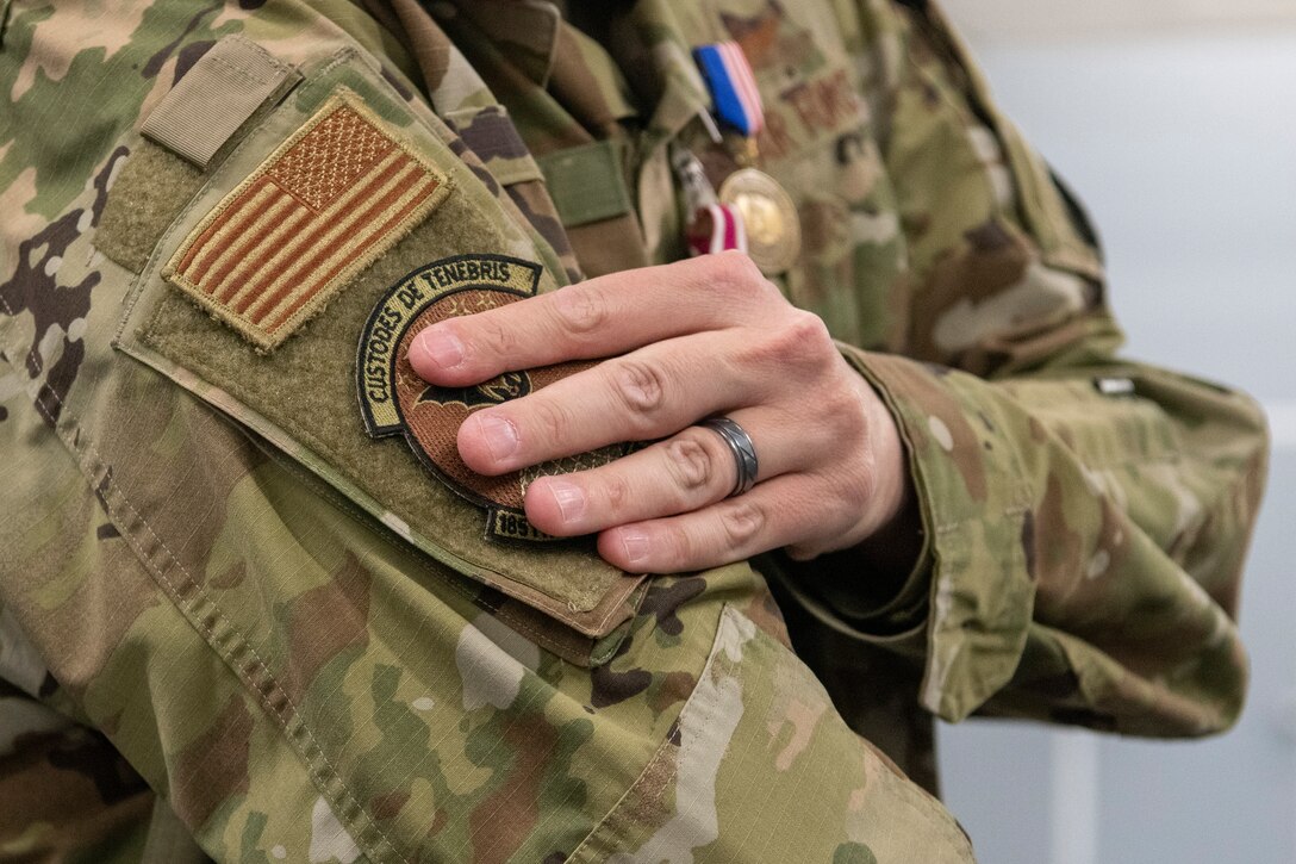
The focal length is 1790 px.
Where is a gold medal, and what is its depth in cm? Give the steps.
Location: (765, 218)
Edge pixels: (741, 169), (789, 267)
Size in the image = √((789 - 741)² + (267 - 169)²) = 109 px
True size ≈ 4.2 cm
Distance from the camera = focal length × true size / size in the image = 1790 × 4.2 / 109 = 69.0 cm
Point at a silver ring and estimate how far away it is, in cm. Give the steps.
Location: (737, 451)
Edge pixels: (722, 416), (752, 485)
Size in the image = √((752 - 722)² + (485 - 416)²) = 75 px
True size ≈ 2.2 cm
Distance from the camera = focal length × true size / size in the image = 1790 × 2.2 / 75 = 52.5 cm
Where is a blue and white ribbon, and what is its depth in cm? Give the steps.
Location: (731, 86)
Edge pixels: (711, 44), (754, 135)
Size in the image = √((754 - 711)² + (135 - 44)²) = 101 px
True size ≈ 3.8 cm
Distance from the camera = focal length × true size / size in the image = 1790 × 3.8 / 101 = 67.3 cm
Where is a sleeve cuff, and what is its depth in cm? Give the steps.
Location: (955, 533)
Edge pixels: (940, 367), (969, 713)
Size in the image = √((969 - 940)² + (713 - 367)²) = 347 px
True size ≈ 11.9 cm
Distance from the camera = focal length × true size / size in the image = 1790 × 11.9 / 347 = 61.4 cm
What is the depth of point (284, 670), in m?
0.488
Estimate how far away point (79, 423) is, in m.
0.497
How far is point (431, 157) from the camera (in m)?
0.513
